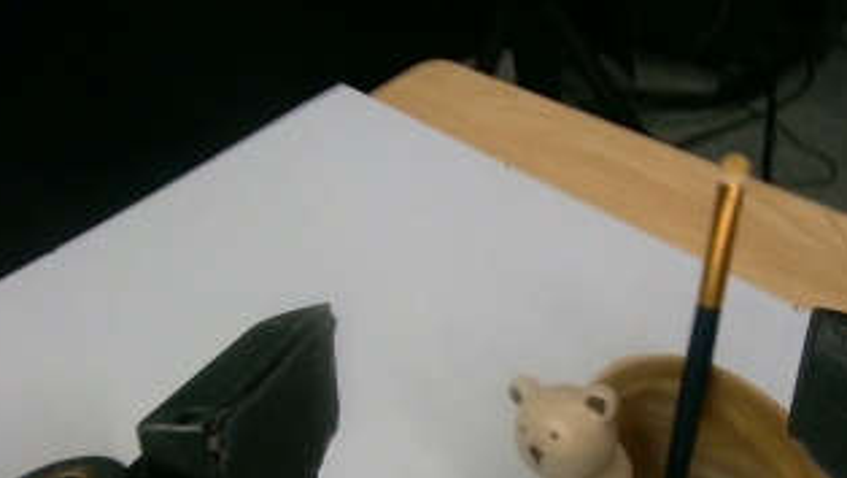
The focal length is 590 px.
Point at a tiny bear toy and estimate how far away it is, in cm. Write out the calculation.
Pixel: (567, 444)
Opposite edges: (520, 451), (616, 441)
Size in pixels = sqrt((616 - 520)^2 + (451 - 441)^2) = 97 px
Actual size ≈ 2.5 cm
Distance = focal length * actual size / size in pixels = 590 * 2.5 / 97 = 15.2 cm
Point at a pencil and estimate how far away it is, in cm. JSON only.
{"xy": [699, 349], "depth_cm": 16.2}
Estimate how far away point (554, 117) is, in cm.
44.9
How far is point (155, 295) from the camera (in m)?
0.356
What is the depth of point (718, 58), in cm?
143.0
